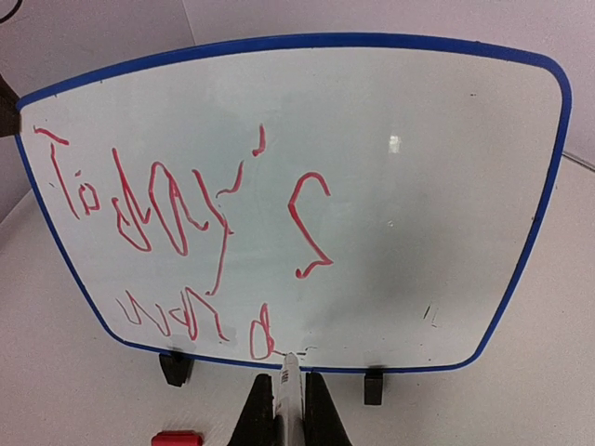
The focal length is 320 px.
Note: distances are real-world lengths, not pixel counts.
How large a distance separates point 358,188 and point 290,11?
1.603 ft

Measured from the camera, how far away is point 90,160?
147mm

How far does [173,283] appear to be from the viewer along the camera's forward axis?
0.188 metres

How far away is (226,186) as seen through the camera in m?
0.146

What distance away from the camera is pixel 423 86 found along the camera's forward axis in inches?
4.28

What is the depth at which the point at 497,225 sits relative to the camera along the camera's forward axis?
136 mm

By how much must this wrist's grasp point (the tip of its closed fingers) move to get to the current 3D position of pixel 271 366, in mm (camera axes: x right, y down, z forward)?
(-17, 54, 130)

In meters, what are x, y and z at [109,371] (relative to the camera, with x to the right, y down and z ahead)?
(-0.170, 0.136, 0.248)

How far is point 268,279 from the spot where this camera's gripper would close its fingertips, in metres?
0.085

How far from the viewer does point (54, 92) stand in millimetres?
126

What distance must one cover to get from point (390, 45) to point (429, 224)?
0.083 metres

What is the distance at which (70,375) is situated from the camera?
0.245 metres

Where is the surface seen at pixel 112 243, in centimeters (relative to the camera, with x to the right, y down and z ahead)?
(-11.0, 1.1, 17.8)

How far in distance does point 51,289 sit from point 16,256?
0.121m

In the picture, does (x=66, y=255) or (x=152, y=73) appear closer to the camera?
(x=152, y=73)

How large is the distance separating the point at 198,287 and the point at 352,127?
0.128 metres

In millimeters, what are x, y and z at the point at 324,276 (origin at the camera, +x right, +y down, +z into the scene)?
(18, 26, 168)

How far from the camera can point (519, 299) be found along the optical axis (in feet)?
0.787

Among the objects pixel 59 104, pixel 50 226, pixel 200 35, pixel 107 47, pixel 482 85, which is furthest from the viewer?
pixel 200 35

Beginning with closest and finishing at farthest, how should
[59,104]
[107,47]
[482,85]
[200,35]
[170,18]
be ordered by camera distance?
1. [482,85]
2. [59,104]
3. [107,47]
4. [170,18]
5. [200,35]

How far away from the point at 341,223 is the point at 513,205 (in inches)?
3.40

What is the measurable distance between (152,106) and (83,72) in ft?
1.682

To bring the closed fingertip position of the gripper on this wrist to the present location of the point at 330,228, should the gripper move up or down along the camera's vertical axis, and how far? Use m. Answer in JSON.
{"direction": "up", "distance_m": 0.050}

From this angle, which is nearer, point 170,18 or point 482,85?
point 482,85

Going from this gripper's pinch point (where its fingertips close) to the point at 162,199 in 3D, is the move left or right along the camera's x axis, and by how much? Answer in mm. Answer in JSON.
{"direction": "left", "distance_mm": 68}

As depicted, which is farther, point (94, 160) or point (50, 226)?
point (50, 226)

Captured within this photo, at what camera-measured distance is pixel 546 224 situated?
280 mm
